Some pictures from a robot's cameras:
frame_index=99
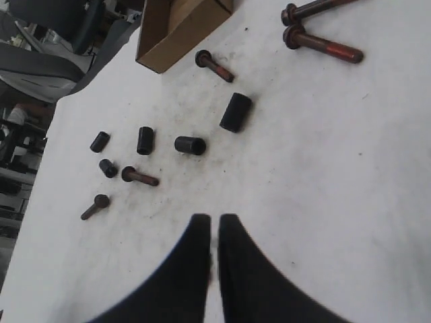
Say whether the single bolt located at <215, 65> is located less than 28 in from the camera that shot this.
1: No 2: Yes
2
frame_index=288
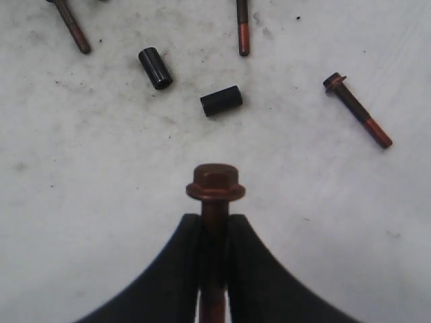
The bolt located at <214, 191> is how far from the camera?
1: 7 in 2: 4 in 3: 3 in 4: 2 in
2
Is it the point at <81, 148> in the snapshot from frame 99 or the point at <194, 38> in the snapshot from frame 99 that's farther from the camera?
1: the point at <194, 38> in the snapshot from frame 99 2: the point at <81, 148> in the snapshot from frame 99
2
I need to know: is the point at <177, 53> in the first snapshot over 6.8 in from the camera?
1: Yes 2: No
1
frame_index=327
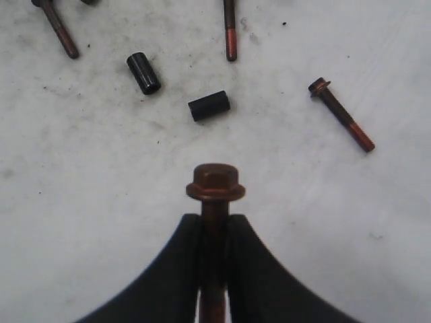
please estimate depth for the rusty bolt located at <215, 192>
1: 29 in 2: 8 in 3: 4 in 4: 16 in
3
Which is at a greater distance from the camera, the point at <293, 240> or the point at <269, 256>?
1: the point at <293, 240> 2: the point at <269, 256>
1
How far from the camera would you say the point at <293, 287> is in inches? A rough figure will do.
3 in
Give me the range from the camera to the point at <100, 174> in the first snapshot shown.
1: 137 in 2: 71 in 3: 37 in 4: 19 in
4
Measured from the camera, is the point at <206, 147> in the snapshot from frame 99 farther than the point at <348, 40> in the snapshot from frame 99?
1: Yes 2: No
1
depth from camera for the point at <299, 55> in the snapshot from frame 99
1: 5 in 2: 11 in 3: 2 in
2
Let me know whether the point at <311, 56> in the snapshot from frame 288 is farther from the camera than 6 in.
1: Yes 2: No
1
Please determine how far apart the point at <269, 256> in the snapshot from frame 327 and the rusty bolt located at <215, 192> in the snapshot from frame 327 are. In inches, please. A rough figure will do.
1 in
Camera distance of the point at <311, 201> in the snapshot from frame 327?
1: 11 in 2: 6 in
1
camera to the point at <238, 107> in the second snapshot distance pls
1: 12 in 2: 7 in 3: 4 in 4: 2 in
1
